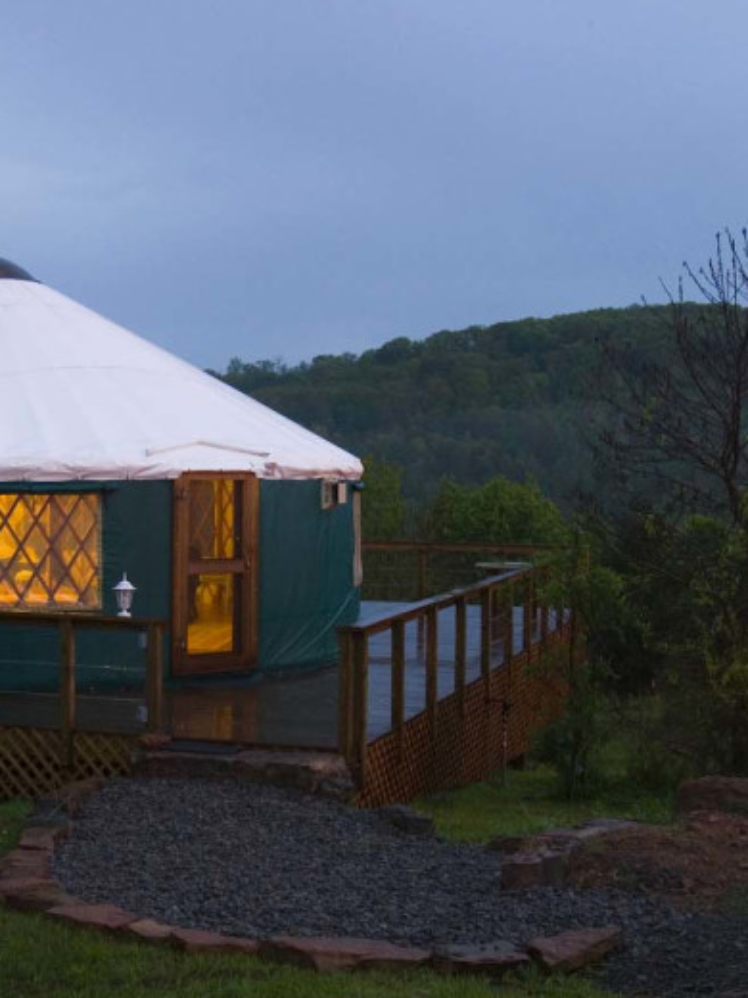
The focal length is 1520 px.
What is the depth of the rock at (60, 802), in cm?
539.1
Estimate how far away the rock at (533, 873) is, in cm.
425.0
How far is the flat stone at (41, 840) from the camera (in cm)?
485.5
